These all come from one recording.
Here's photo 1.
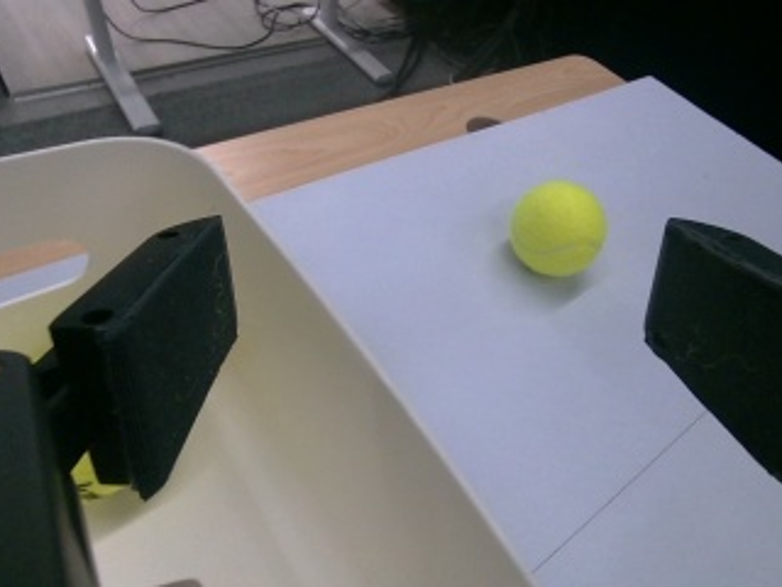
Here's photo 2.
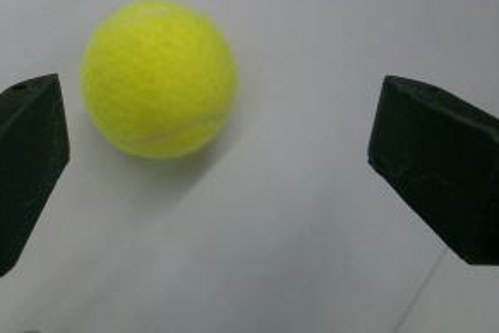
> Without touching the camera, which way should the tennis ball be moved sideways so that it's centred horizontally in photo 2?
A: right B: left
A
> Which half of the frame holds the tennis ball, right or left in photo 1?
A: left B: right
B
